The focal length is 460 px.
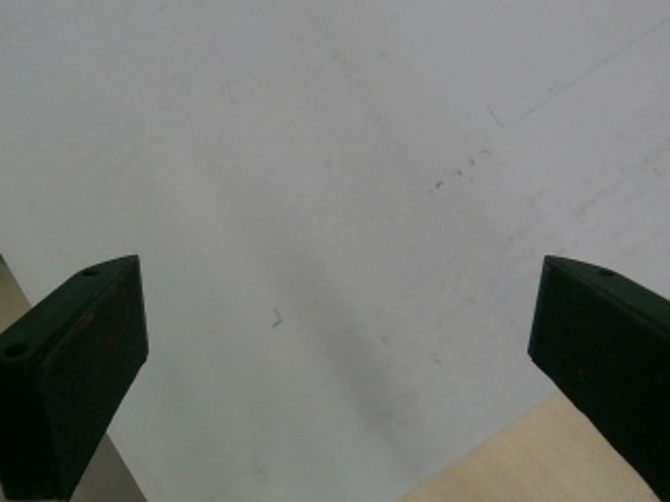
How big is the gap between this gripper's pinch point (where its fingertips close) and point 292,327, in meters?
0.113

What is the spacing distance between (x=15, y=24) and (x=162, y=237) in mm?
141

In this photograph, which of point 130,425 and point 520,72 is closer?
point 130,425

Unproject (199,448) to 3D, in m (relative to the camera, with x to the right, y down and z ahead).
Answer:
(-0.064, 0.094, 0.212)

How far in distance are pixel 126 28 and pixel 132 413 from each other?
0.647 feet

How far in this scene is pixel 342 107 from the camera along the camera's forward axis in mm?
233

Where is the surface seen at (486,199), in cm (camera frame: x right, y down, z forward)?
(7.4, -2.5, 23.3)

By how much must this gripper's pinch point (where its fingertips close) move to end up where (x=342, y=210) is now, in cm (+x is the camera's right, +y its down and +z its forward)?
(0.5, -2.7, 11.5)

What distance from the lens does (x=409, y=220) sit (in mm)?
229

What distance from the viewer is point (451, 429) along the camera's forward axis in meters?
0.220

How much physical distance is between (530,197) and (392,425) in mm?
130

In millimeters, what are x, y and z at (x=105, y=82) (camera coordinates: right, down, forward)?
(-119, -88, 226)

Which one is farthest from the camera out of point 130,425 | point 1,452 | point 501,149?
point 501,149

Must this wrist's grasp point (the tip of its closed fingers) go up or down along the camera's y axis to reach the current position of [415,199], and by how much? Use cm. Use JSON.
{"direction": "up", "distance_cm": 3.2}

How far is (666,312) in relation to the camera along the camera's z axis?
0.252ft

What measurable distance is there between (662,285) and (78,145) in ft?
0.979

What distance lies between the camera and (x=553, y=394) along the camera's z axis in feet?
0.740

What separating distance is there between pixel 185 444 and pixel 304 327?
0.080 meters

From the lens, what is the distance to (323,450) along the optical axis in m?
0.215

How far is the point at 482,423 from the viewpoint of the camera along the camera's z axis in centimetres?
22.2

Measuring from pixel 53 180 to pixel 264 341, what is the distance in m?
0.136

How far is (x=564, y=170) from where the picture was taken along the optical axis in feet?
0.777

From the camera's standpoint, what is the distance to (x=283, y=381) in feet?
0.713

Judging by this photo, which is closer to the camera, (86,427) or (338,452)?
(86,427)

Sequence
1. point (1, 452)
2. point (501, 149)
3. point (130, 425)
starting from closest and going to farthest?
point (1, 452) → point (130, 425) → point (501, 149)

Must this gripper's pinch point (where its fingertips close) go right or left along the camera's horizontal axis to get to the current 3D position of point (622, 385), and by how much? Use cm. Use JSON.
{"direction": "right", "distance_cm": 4.9}

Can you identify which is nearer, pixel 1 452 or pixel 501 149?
pixel 1 452
